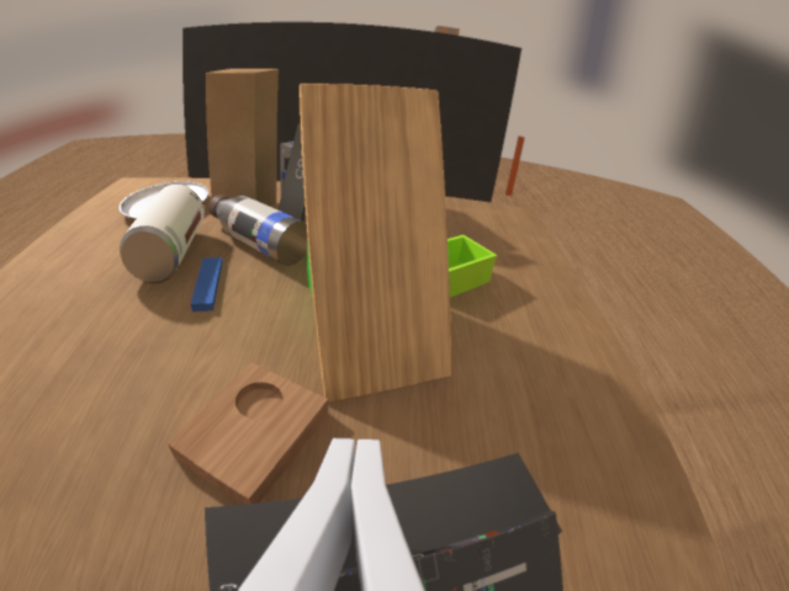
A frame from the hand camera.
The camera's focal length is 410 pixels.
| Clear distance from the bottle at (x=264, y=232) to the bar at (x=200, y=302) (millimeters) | 34 mm |
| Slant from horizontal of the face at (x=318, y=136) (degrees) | 64 degrees |
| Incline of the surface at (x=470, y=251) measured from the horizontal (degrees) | 90 degrees |
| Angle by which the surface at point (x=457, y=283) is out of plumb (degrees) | 0 degrees |
